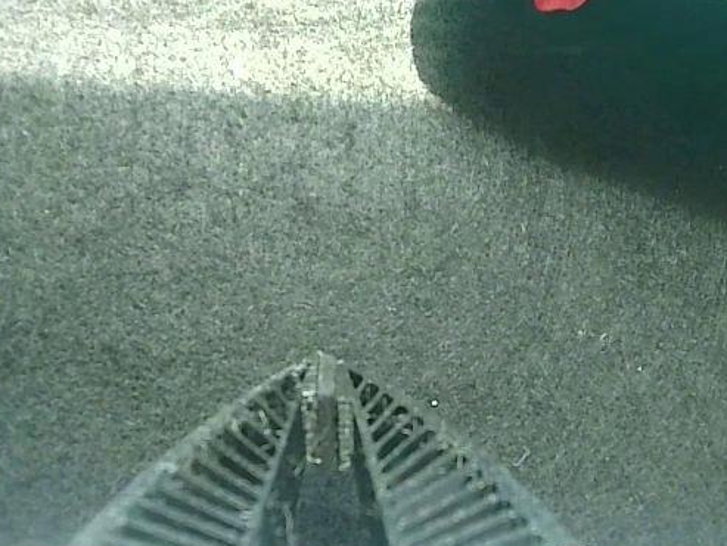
Query: Checking: how far is point (331, 70) from my camera right now? Roughly is fine.
Result: That's 161 mm.
Query: Checking: how far is point (463, 341) from my camera right now? Roughly is fine.
Result: That's 152 mm.
Query: Checking: how far is point (583, 354) from my camera right now? Roughly is fine.
Result: That's 155 mm.
Query: Checking: how far is point (198, 410) from my camera right now? Roughly is fine.
Result: That's 142 mm.
Query: Checking: how far is point (157, 21) from my camera right now? Roughly is fine.
Result: That's 158 mm.
